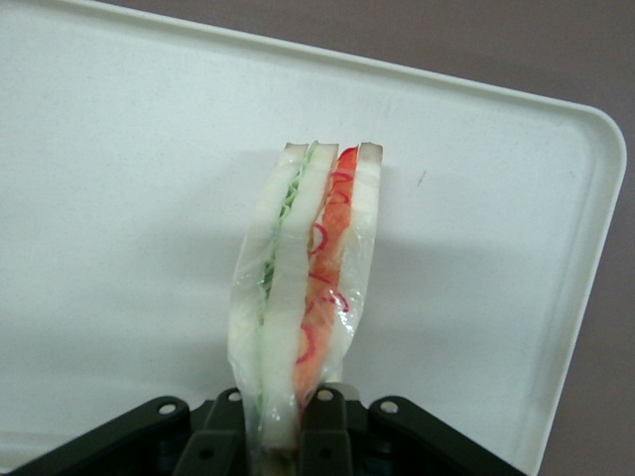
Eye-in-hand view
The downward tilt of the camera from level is 82 degrees.
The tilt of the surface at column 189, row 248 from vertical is 87 degrees.
